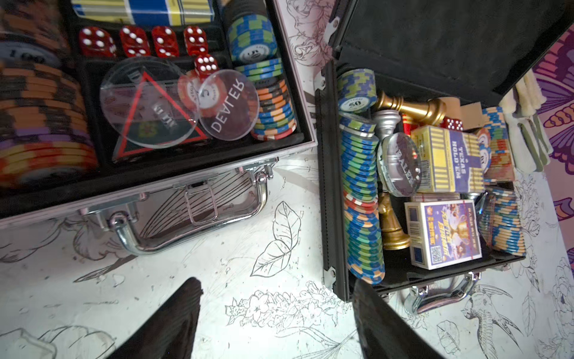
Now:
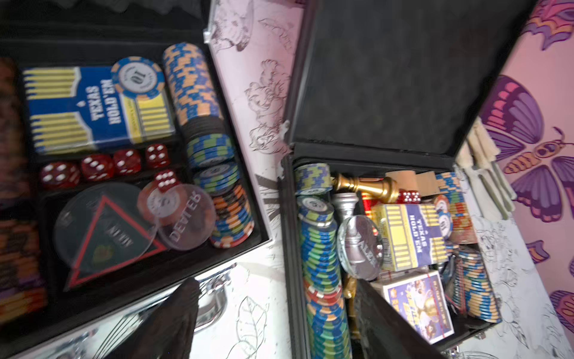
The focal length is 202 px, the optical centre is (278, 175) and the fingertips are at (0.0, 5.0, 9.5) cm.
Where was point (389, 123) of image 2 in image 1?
[445, 43]
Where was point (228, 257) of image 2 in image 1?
[272, 149]
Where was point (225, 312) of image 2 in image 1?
[262, 211]
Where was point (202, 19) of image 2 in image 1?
out of view
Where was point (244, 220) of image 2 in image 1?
[288, 115]
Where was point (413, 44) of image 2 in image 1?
out of view
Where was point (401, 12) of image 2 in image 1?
out of view
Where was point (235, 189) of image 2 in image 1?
[279, 82]
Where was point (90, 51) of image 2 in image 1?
out of view
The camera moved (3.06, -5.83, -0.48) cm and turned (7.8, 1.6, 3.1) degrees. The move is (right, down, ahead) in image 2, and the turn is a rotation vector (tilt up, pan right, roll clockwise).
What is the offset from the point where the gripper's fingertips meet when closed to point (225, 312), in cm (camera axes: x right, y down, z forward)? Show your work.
Same point in image 1: (262, 211)
Lens distortion: small, but non-square pixels can throw off triangulation
Depth by eye ≈ 17.9 cm
Right of the camera ≈ -4.7 cm
Down from the camera ≈ 11.4 cm
From the fingertips = (right, down, depth) - fingertips = (-4.7, 11.4, 17.9) - (0.0, 5.0, 9.5) = (-4.7, 6.4, 8.4) cm
If I closed now, would that point be between the fingertips? no
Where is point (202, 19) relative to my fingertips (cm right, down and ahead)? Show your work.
Same point in image 1: out of view, so can't triangulate
Depth by eye ≈ 20.0 cm
Right of the camera ≈ -7.5 cm
Down from the camera ≈ -14.6 cm
From the fingertips = (right, down, depth) - fingertips = (-7.5, -14.6, 20.0) - (0.0, 5.0, 9.5) = (-7.5, -19.6, 10.5) cm
If I closed now, would that point be between the fingertips? no
